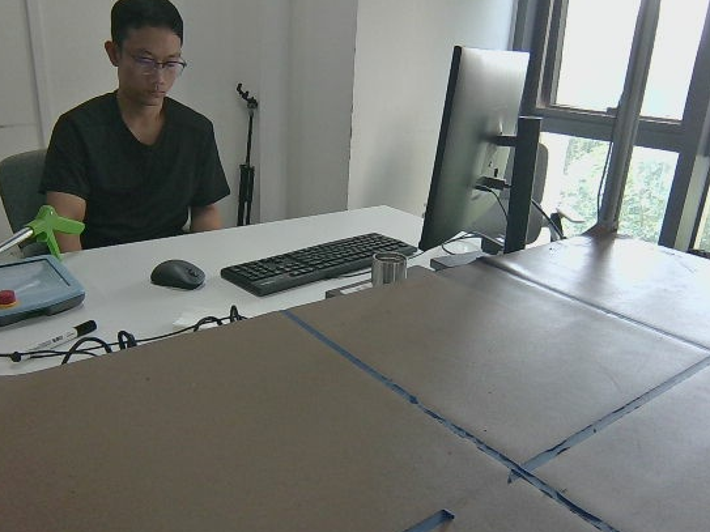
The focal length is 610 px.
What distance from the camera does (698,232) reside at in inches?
99.15

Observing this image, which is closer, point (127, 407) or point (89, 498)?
point (89, 498)

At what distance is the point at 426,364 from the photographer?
707mm

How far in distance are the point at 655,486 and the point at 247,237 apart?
109.3 cm

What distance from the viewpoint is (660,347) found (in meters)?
0.777

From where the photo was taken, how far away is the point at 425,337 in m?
0.770

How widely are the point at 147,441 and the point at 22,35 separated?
2248 millimetres

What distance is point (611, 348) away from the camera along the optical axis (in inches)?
30.19

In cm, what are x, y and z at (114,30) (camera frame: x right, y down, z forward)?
(-57.7, -56.5, 146.0)

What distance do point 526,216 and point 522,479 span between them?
2.377ft

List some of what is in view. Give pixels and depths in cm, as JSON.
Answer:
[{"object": "desk", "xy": [314, 222], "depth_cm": 159.2}]

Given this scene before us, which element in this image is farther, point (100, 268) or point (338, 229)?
point (338, 229)

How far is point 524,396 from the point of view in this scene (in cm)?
64.7

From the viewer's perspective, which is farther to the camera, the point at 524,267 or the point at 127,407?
the point at 524,267

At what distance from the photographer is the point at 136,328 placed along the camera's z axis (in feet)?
3.152

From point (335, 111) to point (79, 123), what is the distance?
107.8 cm

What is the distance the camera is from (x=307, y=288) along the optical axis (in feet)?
3.825

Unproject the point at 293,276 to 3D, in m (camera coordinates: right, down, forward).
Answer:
(-0.119, 0.020, 1.171)
